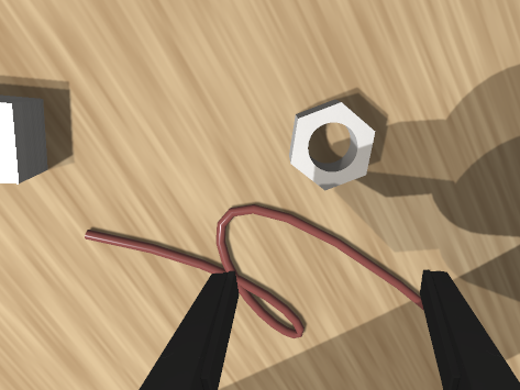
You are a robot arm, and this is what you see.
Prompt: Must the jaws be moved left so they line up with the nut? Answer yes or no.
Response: No

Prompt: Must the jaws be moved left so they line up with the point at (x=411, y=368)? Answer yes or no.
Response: No

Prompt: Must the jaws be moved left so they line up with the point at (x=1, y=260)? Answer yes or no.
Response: Yes

